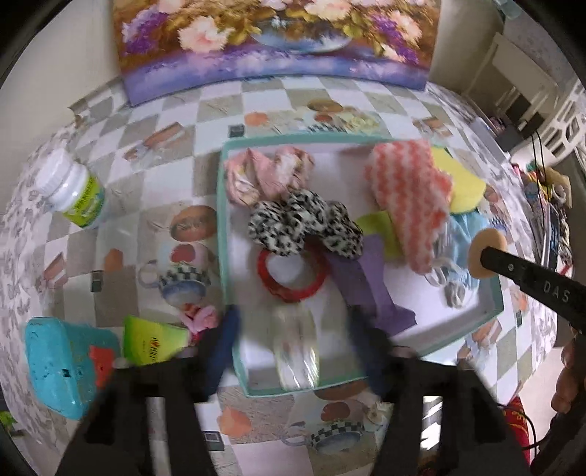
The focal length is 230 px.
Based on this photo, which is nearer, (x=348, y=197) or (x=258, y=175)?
(x=258, y=175)

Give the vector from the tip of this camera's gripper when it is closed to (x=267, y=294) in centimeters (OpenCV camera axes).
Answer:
(-2.1, 0.1, 5.7)

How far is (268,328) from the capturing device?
179mm

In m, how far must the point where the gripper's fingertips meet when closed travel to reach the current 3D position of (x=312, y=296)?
0.062

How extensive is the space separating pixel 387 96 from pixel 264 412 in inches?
18.90

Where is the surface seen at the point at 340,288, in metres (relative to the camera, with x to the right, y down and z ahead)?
(0.042, 0.032, 0.188)

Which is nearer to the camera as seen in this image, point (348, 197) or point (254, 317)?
point (254, 317)

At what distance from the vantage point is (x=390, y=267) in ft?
0.667

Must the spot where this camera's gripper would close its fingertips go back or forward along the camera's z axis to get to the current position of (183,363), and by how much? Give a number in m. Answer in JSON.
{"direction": "back", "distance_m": 0.060}

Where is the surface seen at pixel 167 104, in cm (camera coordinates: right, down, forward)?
(-20.1, -23.7, 26.3)

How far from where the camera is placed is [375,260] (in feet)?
0.565

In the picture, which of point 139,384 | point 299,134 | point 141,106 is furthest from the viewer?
point 141,106

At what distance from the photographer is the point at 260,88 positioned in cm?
28.0

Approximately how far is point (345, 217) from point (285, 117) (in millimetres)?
177

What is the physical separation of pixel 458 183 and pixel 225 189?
9.58 inches

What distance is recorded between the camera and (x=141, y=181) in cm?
21.7

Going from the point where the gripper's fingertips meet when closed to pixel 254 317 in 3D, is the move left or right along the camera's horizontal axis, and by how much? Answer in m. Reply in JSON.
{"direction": "left", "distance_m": 0.031}

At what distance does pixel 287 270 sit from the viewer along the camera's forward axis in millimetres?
195

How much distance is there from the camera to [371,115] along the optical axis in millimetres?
277

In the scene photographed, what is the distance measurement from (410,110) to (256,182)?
32.3cm

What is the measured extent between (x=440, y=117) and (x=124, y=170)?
21.12 inches

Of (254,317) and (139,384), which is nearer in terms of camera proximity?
(139,384)

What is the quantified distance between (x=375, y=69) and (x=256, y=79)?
22.4 centimetres

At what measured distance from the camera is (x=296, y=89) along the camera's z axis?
0.284m

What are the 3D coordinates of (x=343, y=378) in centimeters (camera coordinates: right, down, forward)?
(3.9, 9.6, 14.8)

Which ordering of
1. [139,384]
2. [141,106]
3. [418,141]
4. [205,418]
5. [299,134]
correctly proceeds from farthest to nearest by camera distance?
[141,106]
[299,134]
[418,141]
[205,418]
[139,384]

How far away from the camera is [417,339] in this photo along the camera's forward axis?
183 millimetres
